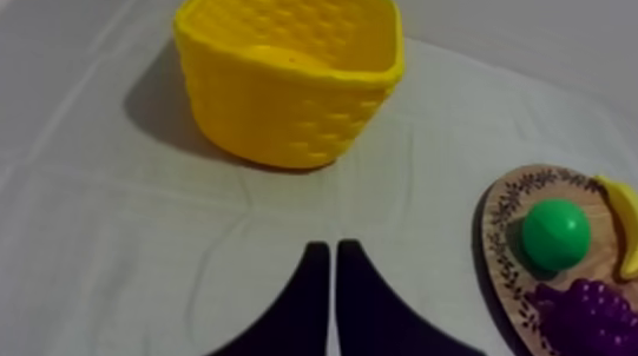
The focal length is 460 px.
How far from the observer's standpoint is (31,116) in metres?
0.391

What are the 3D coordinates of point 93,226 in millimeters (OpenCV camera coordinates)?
(-176, 38, 324)

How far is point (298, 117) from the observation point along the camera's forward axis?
0.363 m

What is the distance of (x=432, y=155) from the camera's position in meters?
0.497

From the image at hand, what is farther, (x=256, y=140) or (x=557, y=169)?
(x=557, y=169)

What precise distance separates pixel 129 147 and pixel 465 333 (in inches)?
13.02

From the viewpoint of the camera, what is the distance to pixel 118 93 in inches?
17.63

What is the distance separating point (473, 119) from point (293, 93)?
0.326 metres

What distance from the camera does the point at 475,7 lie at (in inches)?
26.13

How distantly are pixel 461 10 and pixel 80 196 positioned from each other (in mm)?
606

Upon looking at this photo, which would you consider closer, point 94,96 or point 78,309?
point 78,309

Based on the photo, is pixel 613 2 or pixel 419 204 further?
pixel 613 2

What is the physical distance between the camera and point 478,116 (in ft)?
1.936

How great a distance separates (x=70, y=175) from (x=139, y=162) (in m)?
0.065

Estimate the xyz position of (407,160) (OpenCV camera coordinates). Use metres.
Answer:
(0.093, -0.018, 0.478)

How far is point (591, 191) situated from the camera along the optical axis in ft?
1.651

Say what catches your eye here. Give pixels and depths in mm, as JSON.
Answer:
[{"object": "board", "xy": [495, 244], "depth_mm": 391}, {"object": "basket", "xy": [284, 114], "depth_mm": 361}]

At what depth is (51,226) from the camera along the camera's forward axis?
31.1 centimetres
